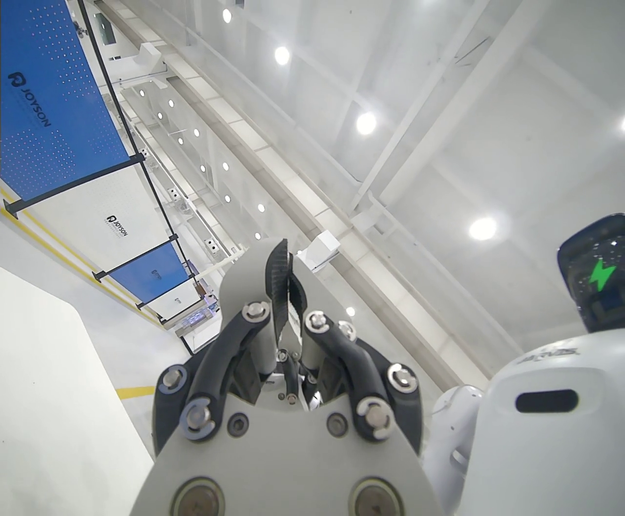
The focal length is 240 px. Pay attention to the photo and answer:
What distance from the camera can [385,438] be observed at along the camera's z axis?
2.47 inches

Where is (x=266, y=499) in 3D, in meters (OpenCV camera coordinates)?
(-0.007, 0.058, 0.053)

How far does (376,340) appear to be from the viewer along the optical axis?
17.351ft

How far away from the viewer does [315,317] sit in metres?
0.098

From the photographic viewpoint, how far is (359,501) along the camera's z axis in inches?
2.07

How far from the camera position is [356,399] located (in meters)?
0.072

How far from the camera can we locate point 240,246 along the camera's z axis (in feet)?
24.008

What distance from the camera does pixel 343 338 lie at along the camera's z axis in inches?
3.48

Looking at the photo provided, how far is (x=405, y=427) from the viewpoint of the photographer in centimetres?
7.0

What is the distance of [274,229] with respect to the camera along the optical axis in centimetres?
649.8
